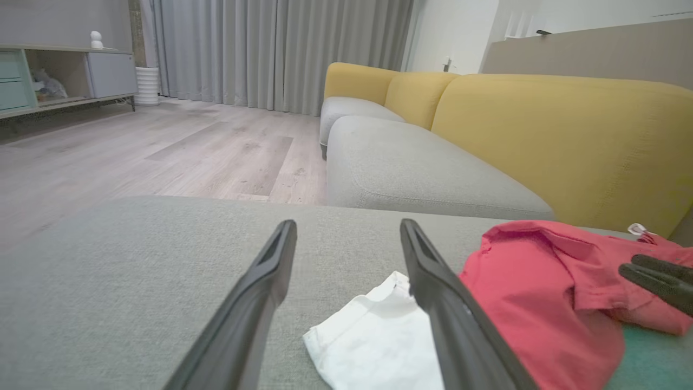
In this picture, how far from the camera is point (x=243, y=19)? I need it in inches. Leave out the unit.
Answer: 114.8
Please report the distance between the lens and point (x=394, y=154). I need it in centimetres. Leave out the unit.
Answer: 78.3
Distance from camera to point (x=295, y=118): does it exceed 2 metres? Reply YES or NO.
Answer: YES.
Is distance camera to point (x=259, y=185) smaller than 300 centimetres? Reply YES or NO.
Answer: YES.
